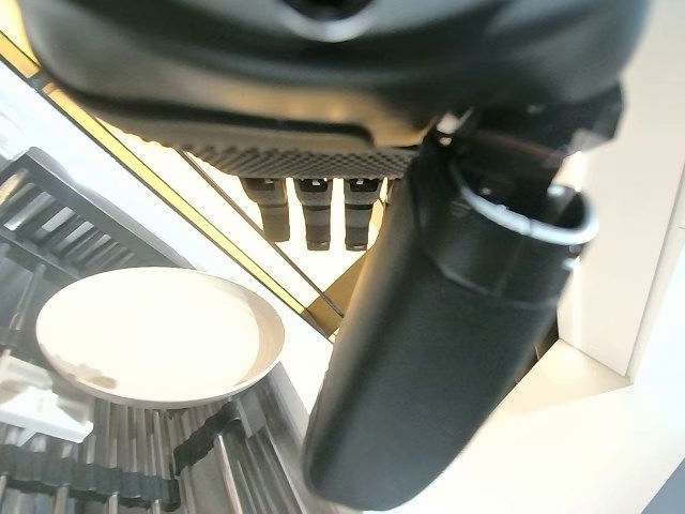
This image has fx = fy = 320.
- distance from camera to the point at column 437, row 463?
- 2.7 in
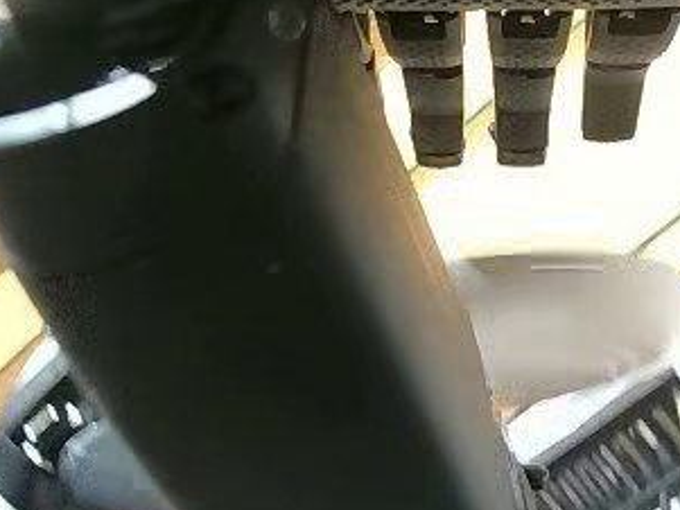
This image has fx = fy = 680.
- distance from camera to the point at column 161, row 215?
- 2.4 in
